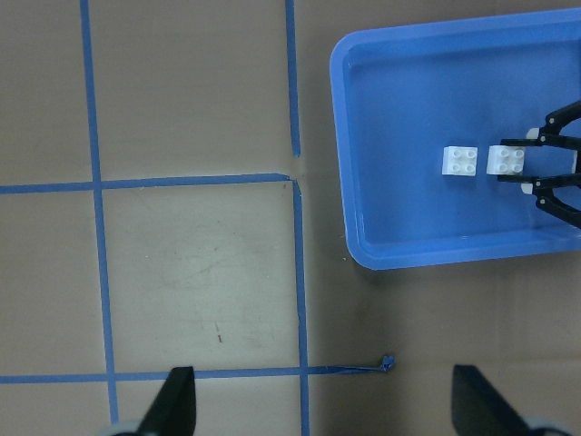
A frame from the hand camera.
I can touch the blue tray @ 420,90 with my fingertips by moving 138mm to the right, 173mm up and 353mm forward.
